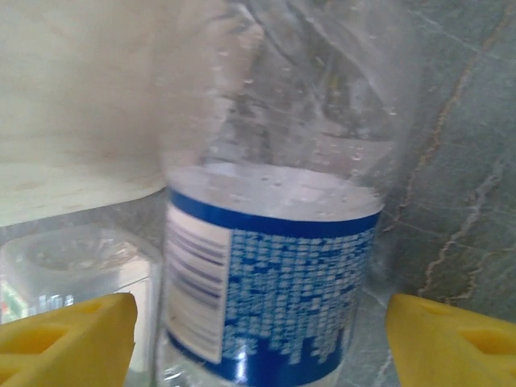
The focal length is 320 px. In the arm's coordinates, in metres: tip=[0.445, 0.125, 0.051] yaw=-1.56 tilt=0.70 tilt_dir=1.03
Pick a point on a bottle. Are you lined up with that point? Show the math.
Bottle: at (291, 217)
Going straight down, the gripper lands at: (262, 309)
Gap right in the picture ≈ 0.021 m
Gap up in the picture ≈ 0.033 m
Picture right, in the arm's axes = (cos(yaw), sin(yaw)) = (cos(-1.56), sin(-1.56)) = (0.011, -1.000)
Picture up, in the arm's axes = (-sin(yaw), cos(yaw)) = (1.000, 0.011)
Move = gap right × picture right + gap up × picture up = 0.021 × (0.011, -1.000) + 0.033 × (1.000, 0.011) = (0.033, -0.021) m
Goal = tip + move = (0.445, 0.125) + (0.033, -0.021) = (0.478, 0.104) m
Length of the move = √(0.033² + (-0.021)²) = 0.039 m
Lined up (within 0.02 m)? 0.039 ≥ 0.02, so no
